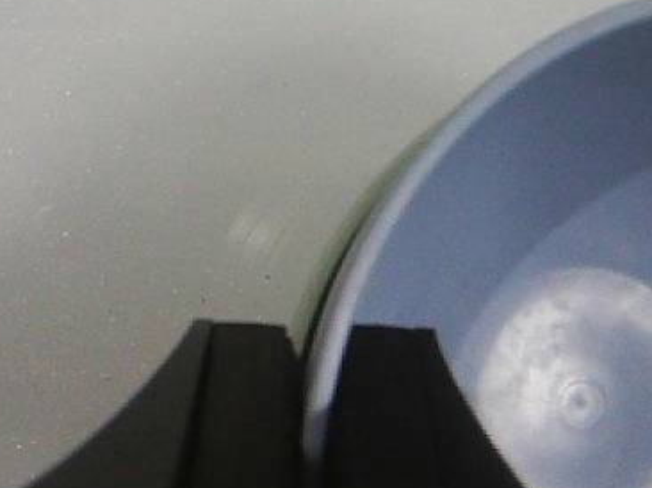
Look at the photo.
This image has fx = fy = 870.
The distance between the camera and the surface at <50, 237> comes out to 19.0 centimeters.
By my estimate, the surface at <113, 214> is 19.2 centimeters from the camera.
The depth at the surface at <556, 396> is 17.4 centimeters.
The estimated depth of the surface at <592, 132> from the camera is 14.6 centimeters.
